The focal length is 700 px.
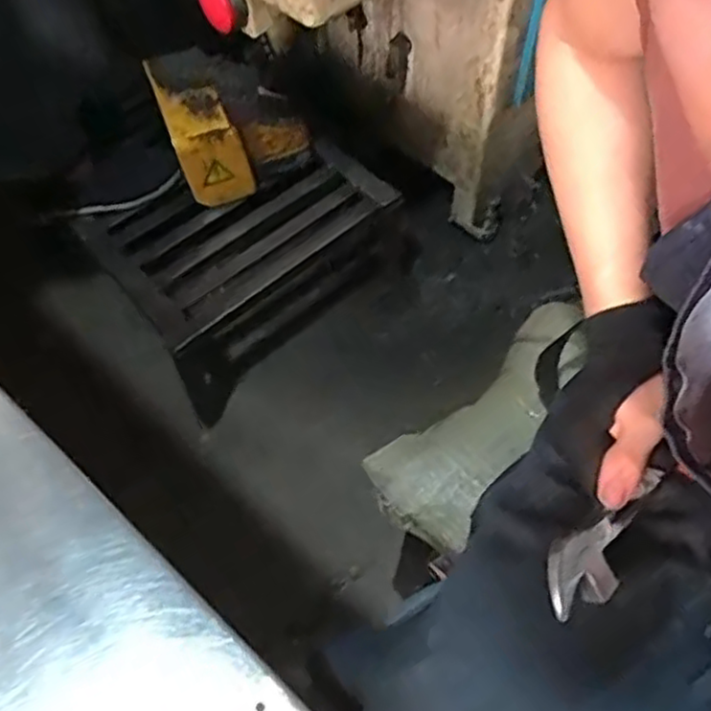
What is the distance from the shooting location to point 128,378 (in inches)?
48.44

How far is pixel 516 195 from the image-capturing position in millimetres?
1412

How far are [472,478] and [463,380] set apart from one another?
2.442ft

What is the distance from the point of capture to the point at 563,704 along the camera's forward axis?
0.38m

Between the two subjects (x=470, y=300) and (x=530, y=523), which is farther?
(x=470, y=300)

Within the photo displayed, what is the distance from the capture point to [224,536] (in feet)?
3.95

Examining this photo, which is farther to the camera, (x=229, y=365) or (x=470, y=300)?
(x=470, y=300)

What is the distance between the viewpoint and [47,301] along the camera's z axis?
115.4 centimetres

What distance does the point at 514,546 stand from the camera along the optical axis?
44.0 centimetres

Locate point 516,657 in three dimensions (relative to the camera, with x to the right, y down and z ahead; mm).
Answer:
(87, 164, 379)

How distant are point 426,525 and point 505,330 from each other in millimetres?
817

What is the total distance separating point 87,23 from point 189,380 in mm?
624

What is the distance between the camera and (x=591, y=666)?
39.2cm

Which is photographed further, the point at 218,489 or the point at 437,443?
the point at 218,489

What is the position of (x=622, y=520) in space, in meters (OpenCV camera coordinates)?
(0.161, 0.100, 0.424)

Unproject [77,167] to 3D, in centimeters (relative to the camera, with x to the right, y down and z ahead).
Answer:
(-48.3, -32.7, 121.6)

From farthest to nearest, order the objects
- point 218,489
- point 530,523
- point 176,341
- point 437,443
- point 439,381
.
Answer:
point 439,381, point 218,489, point 176,341, point 437,443, point 530,523

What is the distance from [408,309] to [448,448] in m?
0.75

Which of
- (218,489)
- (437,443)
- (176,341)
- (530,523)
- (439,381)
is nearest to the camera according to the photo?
(530,523)

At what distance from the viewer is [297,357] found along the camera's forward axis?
4.350 ft

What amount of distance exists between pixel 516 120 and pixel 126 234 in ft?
2.33

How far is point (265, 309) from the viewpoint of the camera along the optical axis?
4.262ft

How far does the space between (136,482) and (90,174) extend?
0.55 metres
